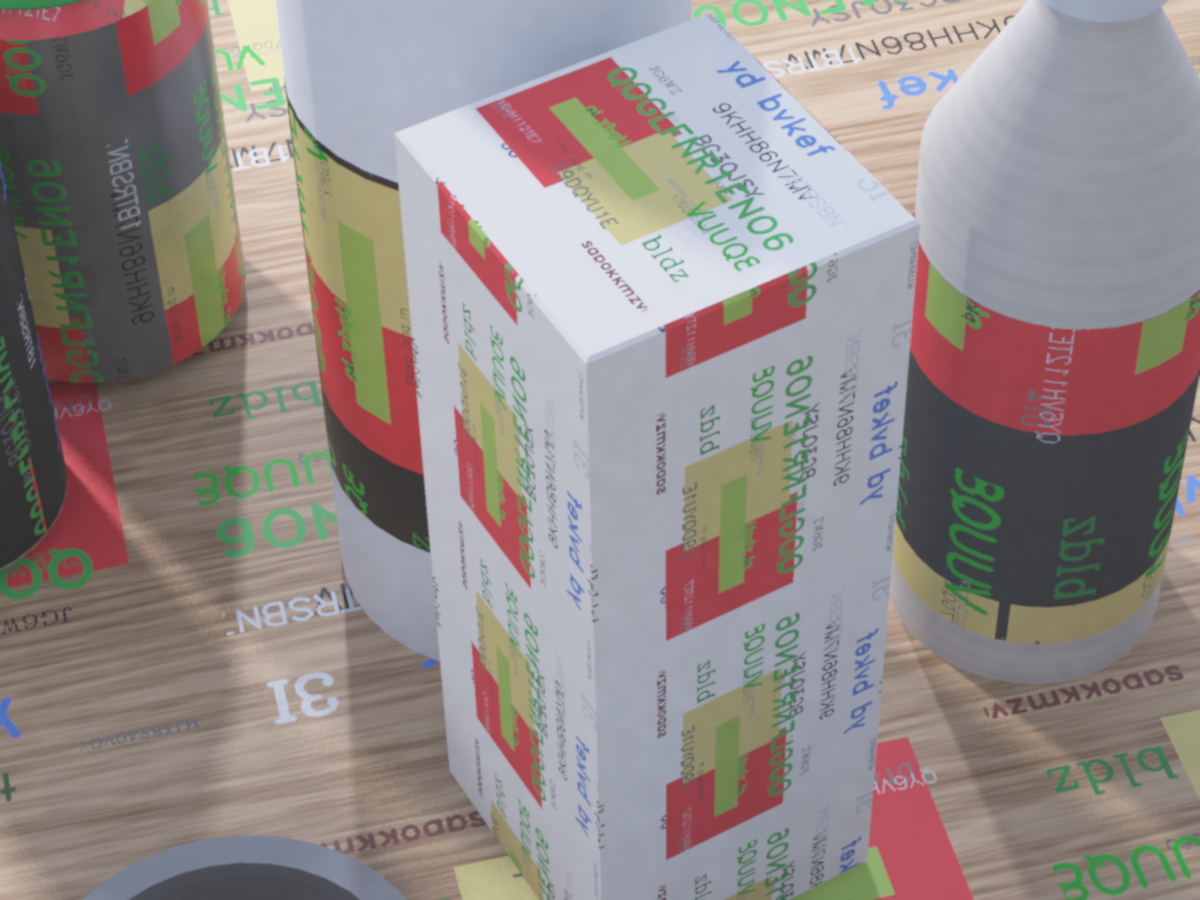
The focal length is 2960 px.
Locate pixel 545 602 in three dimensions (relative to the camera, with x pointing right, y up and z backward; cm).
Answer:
(-1.1, -3.0, -58.5)

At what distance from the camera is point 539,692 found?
0.612 meters

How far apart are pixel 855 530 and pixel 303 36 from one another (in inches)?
5.92

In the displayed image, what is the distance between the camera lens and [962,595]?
700 mm

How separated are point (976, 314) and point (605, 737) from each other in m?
0.127

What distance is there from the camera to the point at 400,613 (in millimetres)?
718

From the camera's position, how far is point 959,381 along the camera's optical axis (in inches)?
25.77

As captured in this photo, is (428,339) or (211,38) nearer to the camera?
(428,339)

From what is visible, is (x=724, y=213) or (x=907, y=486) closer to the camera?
(x=724, y=213)

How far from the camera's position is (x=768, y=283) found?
1.726ft

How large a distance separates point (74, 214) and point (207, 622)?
10.8cm

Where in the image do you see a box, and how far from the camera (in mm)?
(659, 467), 543 mm

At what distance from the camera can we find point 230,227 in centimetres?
78.5

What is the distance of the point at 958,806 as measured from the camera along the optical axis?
0.690 m

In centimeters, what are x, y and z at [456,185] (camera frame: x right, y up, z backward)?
(-2.6, 4.9, -54.5)

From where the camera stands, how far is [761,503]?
567 mm

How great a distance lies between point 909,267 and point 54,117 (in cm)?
26.1
